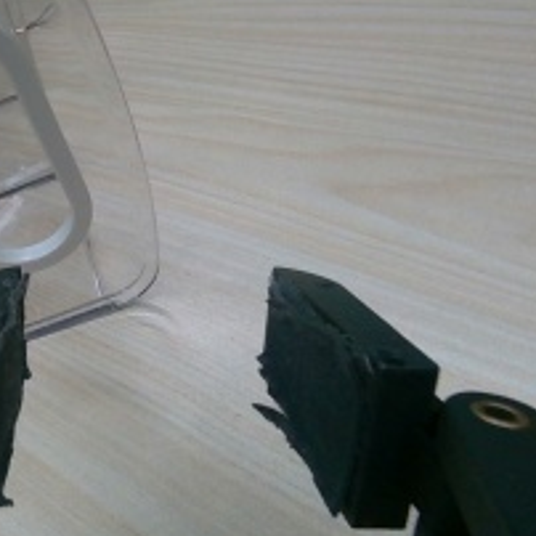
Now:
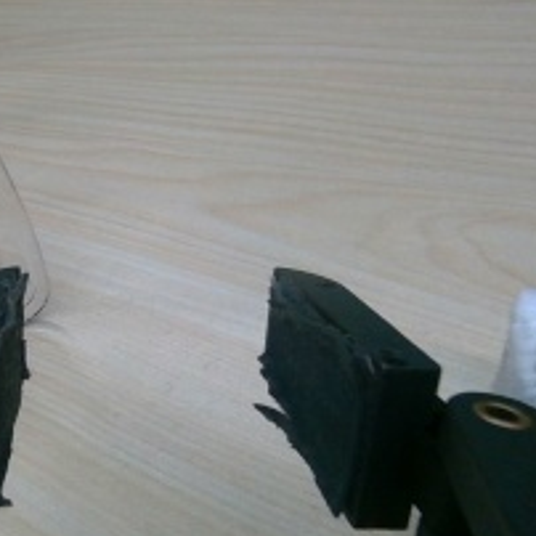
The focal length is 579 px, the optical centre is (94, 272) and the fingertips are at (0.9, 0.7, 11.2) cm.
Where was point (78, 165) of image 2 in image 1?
[179, 134]
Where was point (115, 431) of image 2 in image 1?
[217, 423]
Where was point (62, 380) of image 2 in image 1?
[166, 370]
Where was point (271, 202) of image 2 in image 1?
[410, 184]
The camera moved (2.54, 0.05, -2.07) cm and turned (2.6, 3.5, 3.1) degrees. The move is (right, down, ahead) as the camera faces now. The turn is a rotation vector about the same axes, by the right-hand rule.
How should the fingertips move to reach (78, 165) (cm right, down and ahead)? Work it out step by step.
Same point in image 1: (179, 134)
Lens distortion: small
Without the rotation = (179, 134) rotated by (-2.6, -3.5, -3.1) degrees = (136, 159)
Shift in x = 136 - 78 = 58 px
Pixels from centre = 136 - 94 = 42 px
Depth = (focal length · move right - pixels from centre · move ahead) / shift = (579 · 2.54 - 42 · (-2.07)) / 58 = (1470.66 - (-86.94)) / 58 = 1557.6 / 58 = 26.9 cm
Right of the camera = (x - centre x) · depth / focal length = (78 - 94) · 26.9 / 579 = -0.7 cm
Down from the camera = (y - centre y) · depth / focal length = (165 - 272) · 26.9 / 579 = -5.0 cm
Offset = (right, down, depth) - fingertips = (-0.7, -5.0, 26.9) - (0.9, 0.7, 11.2) = (-1.6, -5.7, 15.7) cm
Would the fingertips close on that exact spot? no
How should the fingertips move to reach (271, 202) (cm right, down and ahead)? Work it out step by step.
Same point in image 1: (410, 184)
Lens distortion: small
Without the rotation = (410, 184) rotated by (-2.6, -3.5, -3.1) degrees = (359, 198)
Shift in x = 359 - 271 = 88 px
Pixels from centre = 359 - 94 = 265 px
Depth = (focal length · move right - pixels from centre · move ahead) / shift = (579 · 2.54 - 265 · (-2.07)) / 88 = (1470.66 - (-548.55)) / 88 = 2019.21 / 88 = 22.9 cm
Right of the camera = (x - centre x) · depth / focal length = (271 - 94) · 22.9 / 579 = 7.0 cm
Down from the camera = (y - centre y) · depth / focal length = (202 - 272) · 22.9 / 579 = -2.8 cm
Offset = (right, down, depth) - fingertips = (7.0, -2.8, 22.9) - (0.9, 0.7, 11.2) = (6.1, -3.5, 11.7) cm
Would the fingertips close on that exact spot? no
